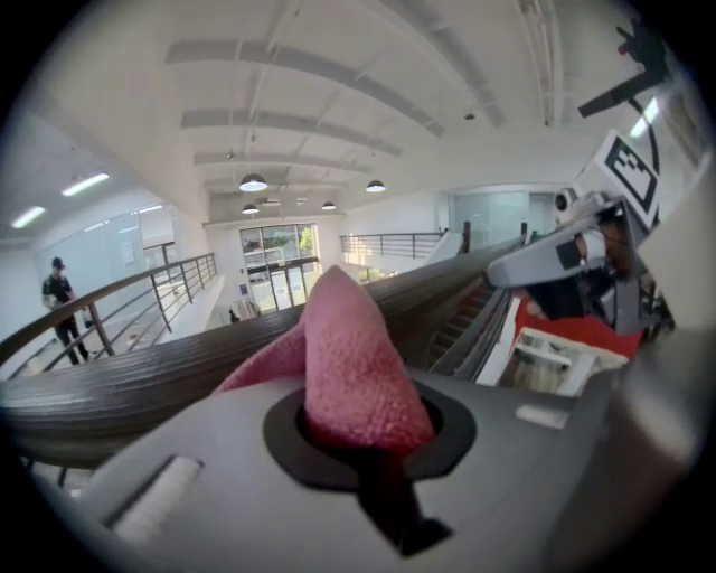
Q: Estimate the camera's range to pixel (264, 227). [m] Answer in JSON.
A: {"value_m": 6.43}
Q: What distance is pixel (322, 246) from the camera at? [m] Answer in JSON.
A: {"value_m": 7.91}
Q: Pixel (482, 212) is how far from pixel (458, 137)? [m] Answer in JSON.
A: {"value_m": 2.55}
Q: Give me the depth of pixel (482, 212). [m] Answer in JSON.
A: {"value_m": 4.56}
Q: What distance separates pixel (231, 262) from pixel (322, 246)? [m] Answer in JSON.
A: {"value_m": 4.07}
